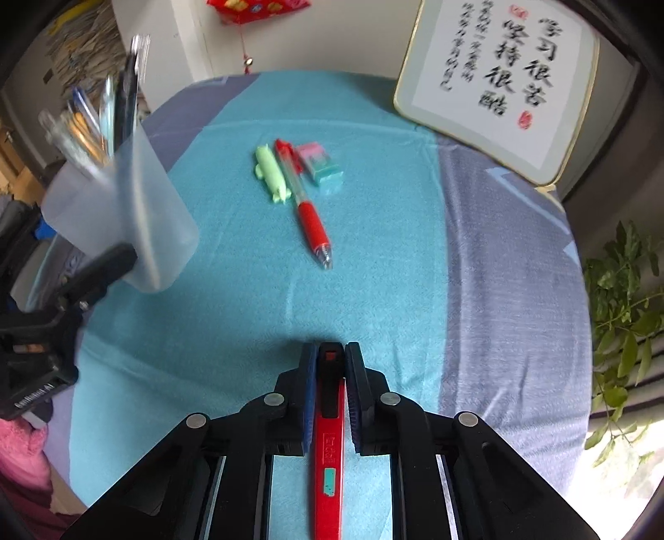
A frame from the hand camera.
> what depth is pixel column 173, row 244 at
Answer in a sentence.
Pixel column 173, row 244 sits 13.7cm from the camera.
> I'd like the distance from the camera to pixel column 303, row 171. Answer in a sentence.
From the lens, pixel column 303, row 171 is about 18.3cm away.
> how far is pixel column 534, row 205 from pixel column 303, row 171 in real life
Answer in a sentence.
Going straight from pixel column 303, row 171 to pixel column 534, row 205 covers 21.3cm.
> What is the direct line distance between pixel column 219, row 208 and pixel column 290, row 491? Answer in a sentence.
The Euclidean distance from pixel column 219, row 208 to pixel column 290, row 491 measures 18.9cm.
> Quick one: depth of pixel column 534, row 205? Answer in a sentence.
Pixel column 534, row 205 has a depth from the camera of 17.4cm.
> What is the distance between the camera and pixel column 297, row 441? Answer in a sentence.
The z-distance from the camera to pixel column 297, row 441 is 6.3cm.
> Please report the distance between the lens and pixel column 290, row 491. Answer in a sentence.
The camera is separated from pixel column 290, row 491 by 9.8cm.
